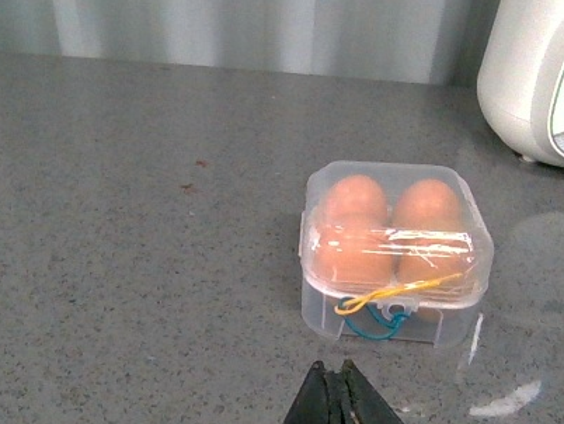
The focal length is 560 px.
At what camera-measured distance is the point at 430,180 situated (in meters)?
0.337

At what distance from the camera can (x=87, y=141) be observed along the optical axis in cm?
52.0

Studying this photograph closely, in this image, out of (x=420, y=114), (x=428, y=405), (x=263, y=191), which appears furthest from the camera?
(x=420, y=114)

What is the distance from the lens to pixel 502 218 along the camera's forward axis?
435 mm

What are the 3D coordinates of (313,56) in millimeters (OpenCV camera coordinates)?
(40, -196, 733)

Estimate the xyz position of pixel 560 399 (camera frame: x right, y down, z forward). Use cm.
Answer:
(13.9, 9.4, 27.3)

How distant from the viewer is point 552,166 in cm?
52.6

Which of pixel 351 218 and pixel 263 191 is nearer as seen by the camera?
pixel 351 218

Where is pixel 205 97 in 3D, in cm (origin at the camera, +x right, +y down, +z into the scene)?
(-8.6, -12.8, 64.5)

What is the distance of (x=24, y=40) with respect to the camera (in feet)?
2.481

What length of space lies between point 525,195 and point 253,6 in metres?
0.414

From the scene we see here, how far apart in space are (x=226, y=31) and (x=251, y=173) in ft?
1.053

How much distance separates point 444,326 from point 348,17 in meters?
0.508

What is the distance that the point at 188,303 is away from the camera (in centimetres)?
32.1

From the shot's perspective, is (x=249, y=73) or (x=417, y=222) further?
(x=249, y=73)

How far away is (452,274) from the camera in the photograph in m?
0.280

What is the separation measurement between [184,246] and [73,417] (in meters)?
0.149

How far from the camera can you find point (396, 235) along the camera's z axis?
290mm

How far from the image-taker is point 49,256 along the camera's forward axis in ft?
1.163

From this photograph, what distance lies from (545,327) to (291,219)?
18.3 cm

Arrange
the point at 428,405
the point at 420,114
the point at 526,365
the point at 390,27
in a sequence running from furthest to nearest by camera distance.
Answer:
1. the point at 390,27
2. the point at 420,114
3. the point at 526,365
4. the point at 428,405

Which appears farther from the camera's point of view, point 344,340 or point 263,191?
point 263,191

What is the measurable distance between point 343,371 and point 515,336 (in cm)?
25.8
